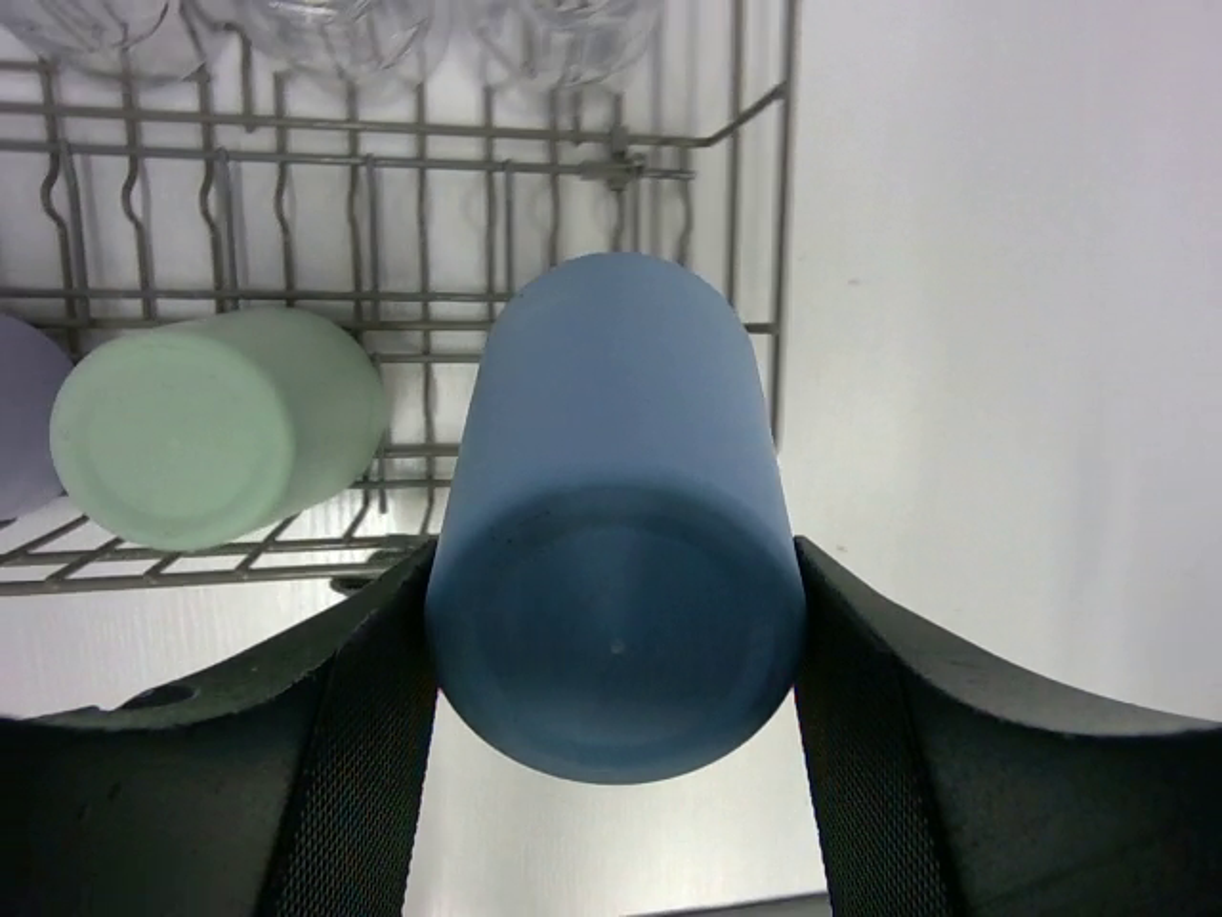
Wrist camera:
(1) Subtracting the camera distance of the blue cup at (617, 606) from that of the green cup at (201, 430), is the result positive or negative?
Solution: positive
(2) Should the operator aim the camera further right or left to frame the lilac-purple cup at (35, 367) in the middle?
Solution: left
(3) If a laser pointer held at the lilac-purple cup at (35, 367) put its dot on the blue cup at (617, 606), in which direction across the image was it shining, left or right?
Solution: right
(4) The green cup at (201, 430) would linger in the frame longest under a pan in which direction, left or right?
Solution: left
